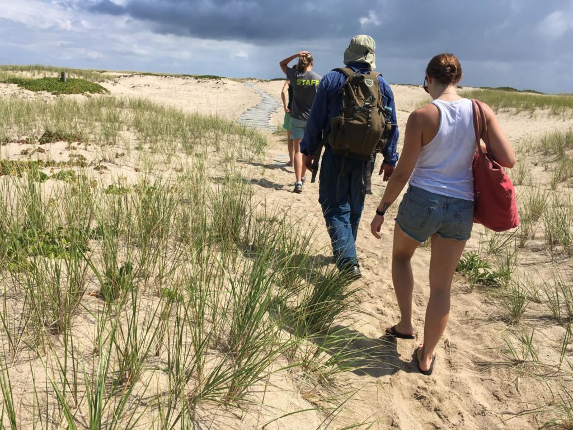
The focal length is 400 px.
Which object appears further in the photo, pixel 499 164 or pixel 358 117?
pixel 358 117

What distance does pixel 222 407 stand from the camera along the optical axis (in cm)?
173

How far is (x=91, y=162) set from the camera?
17.8 ft

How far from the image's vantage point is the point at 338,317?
2.72m

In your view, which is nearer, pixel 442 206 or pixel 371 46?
pixel 442 206

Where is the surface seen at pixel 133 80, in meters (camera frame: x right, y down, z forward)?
(-12.12, -10.61, 31.69)

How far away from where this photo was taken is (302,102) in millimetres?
5836

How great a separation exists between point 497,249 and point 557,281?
758 millimetres

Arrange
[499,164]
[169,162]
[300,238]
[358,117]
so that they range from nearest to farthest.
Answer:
[499,164] → [358,117] → [300,238] → [169,162]

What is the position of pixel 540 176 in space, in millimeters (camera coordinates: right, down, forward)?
(4735, -715, 7465)

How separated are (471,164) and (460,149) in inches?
4.5

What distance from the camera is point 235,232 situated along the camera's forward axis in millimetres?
3482

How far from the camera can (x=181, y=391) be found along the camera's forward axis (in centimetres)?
161

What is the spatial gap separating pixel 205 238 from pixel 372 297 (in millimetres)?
1474

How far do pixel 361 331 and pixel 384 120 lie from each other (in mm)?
1568

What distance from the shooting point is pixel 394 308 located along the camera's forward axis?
10.5 feet

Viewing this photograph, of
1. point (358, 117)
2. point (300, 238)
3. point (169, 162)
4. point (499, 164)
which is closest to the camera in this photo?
point (499, 164)

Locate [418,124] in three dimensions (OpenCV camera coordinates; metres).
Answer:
(0.70, -0.48, 2.11)

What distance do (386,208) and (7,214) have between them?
258 cm

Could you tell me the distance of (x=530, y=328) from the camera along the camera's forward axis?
283cm

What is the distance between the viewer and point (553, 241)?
4.14 meters

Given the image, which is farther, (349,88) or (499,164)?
(349,88)

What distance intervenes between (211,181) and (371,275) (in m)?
2.74
